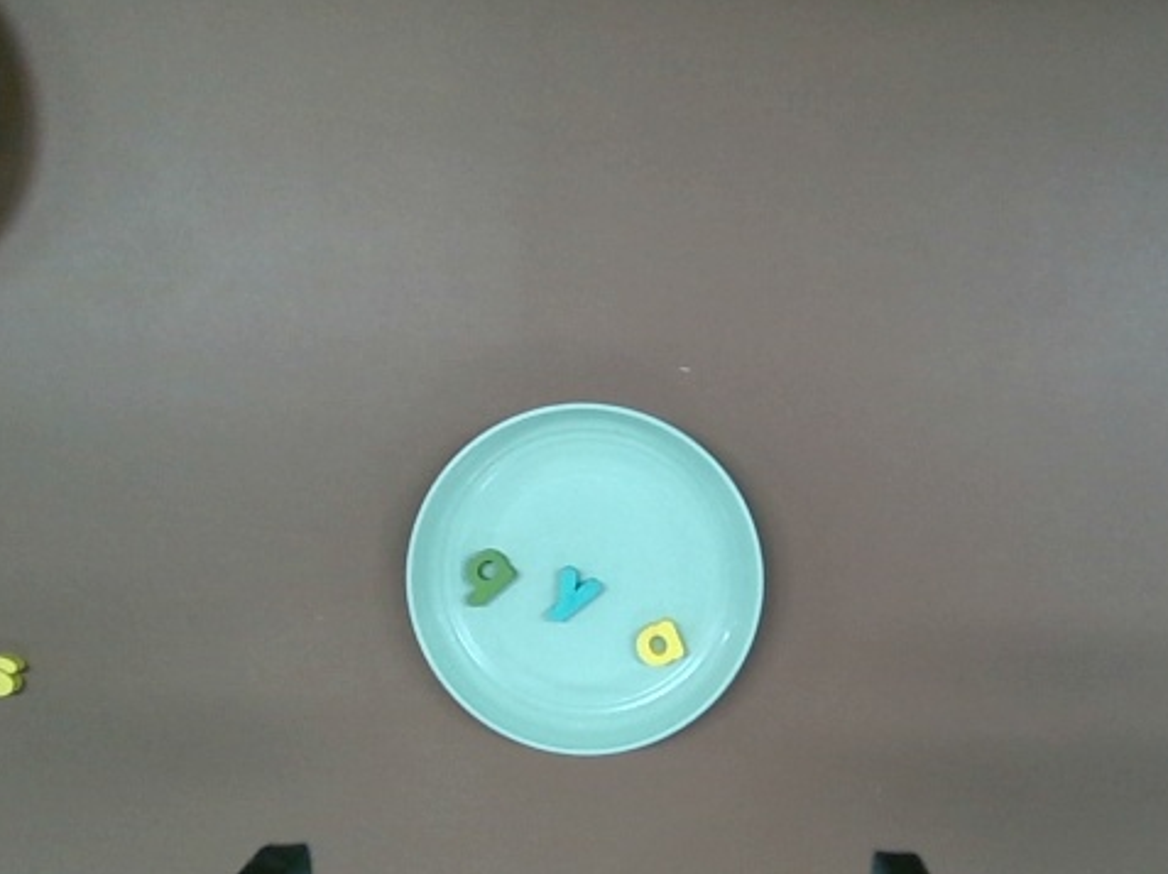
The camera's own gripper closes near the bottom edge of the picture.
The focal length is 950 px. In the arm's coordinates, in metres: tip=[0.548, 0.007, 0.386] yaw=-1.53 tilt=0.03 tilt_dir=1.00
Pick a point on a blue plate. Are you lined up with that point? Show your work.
Blue plate: at (603, 493)
Spot straight below the gripper: (653, 565)
Error right in the image: about -0.027 m
Error up in the image: about 0.042 m
Image right, in the arm's axes = (cos(yaw), sin(yaw)) = (cos(-1.53), sin(-1.53)) = (0.041, -0.999)
Image up, in the arm's axes = (-sin(yaw), cos(yaw)) = (0.999, 0.041)
Move = error right * image right + error up * image up = -0.027 * (0.041, -0.999) + 0.042 * (0.999, 0.041) = (0.041, 0.029) m
Target = tip + move = (0.548, 0.007) + (0.041, 0.029) = (0.589, 0.036) m
Distance to move = sqrt(0.041^2 + 0.029^2) = 0.050 m
Lined up (within 0.02 m)? 0.050 >= 0.02, so no
